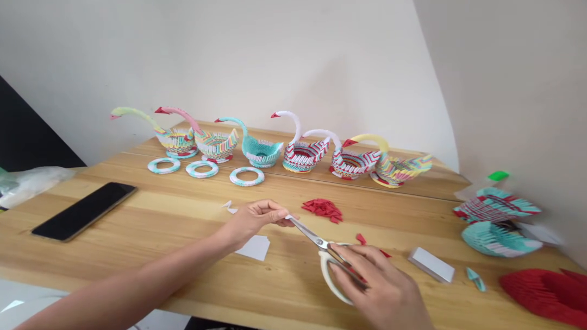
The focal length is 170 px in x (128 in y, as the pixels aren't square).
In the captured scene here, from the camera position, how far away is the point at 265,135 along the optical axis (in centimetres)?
83.8

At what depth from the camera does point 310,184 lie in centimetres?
54.3

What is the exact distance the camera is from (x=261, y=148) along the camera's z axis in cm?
56.7

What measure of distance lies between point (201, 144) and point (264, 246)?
0.396 meters

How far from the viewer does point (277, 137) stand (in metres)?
0.853

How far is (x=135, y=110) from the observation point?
419mm

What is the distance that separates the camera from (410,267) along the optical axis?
369mm

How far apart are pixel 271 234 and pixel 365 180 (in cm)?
44.1

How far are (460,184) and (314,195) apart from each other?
22.97 inches

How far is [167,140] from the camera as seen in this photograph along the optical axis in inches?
17.82

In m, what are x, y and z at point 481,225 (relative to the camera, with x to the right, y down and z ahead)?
(0.416, 0.180, 0.453)

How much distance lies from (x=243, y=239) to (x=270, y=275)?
126mm

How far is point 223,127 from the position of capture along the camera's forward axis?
1.821 feet

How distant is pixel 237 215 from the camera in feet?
0.871

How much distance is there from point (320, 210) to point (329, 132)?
10.83 inches

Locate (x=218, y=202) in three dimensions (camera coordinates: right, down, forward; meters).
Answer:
(-0.180, 0.119, 0.391)

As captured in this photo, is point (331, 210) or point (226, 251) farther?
point (331, 210)

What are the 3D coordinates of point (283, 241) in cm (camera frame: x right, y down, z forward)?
(-2.2, 19.9, 33.7)

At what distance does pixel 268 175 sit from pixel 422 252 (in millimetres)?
412
